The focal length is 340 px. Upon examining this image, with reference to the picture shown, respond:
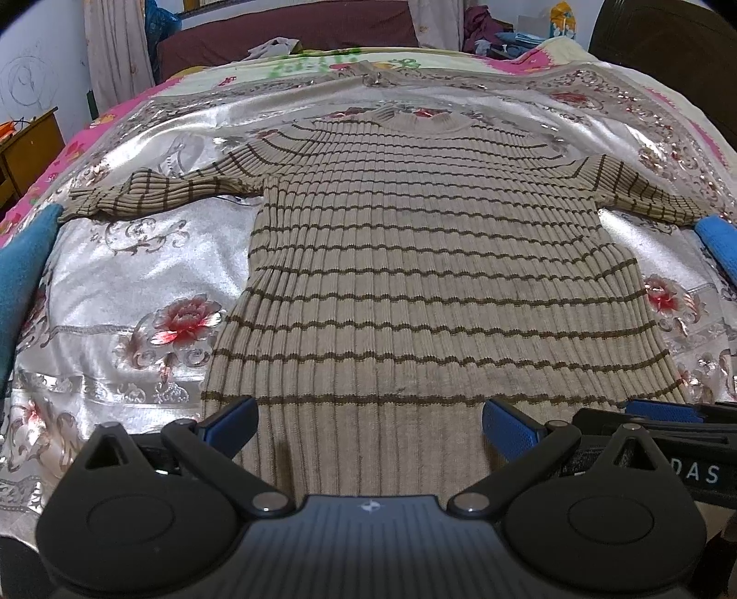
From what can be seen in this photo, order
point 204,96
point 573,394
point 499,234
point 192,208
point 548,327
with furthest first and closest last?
point 204,96
point 192,208
point 499,234
point 548,327
point 573,394

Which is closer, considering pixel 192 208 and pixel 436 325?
pixel 436 325

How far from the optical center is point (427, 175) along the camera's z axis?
0.337 meters

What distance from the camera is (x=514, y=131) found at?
44.5 centimetres

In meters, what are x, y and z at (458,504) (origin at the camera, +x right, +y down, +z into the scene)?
(0.017, 0.036, 0.058)

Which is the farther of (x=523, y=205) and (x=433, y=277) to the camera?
(x=523, y=205)

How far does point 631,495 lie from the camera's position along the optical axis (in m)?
0.049

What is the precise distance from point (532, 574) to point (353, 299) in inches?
7.92

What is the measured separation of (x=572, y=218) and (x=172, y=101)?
0.980m

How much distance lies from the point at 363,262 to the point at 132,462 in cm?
21.1

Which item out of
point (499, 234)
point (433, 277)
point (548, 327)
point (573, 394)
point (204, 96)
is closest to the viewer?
point (573, 394)

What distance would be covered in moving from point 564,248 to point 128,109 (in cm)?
111.0

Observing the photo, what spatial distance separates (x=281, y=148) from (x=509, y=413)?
1.348 feet

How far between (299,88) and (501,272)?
0.575 metres

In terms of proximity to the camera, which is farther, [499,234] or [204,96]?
[204,96]

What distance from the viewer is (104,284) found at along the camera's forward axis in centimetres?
24.1

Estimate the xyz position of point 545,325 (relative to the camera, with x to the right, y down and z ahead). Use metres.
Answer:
(0.119, 0.003, 0.212)

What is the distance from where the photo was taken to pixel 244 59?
1331 millimetres

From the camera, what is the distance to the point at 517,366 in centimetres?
19.1

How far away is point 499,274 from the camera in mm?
243

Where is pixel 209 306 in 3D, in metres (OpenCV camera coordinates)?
(-0.119, -0.011, 0.234)

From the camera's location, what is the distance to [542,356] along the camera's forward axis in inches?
7.64

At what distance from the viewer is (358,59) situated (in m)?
0.869
